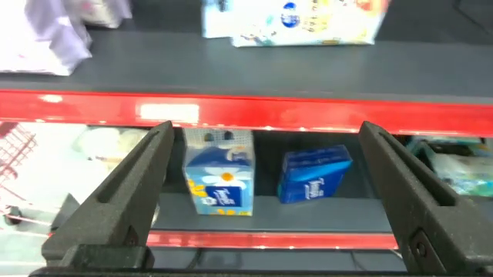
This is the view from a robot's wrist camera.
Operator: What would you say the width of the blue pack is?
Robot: Approx. 15.4 cm.
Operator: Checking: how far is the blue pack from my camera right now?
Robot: Approx. 56.0 cm.
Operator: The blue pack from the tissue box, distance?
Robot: Approx. 20.5 cm.
